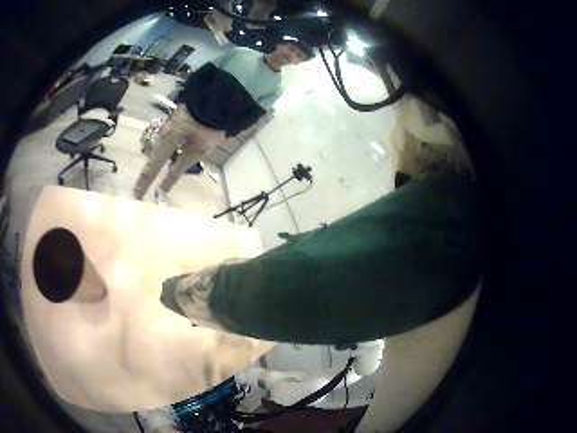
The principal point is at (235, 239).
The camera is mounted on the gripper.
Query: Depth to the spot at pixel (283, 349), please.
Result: 99.4cm
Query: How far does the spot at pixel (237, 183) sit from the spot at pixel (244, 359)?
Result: 194.9cm
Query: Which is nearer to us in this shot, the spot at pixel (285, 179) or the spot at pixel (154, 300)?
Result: the spot at pixel (154, 300)
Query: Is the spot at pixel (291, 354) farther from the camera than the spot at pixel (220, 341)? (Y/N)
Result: Y
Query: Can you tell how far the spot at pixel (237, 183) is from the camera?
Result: 187.2cm
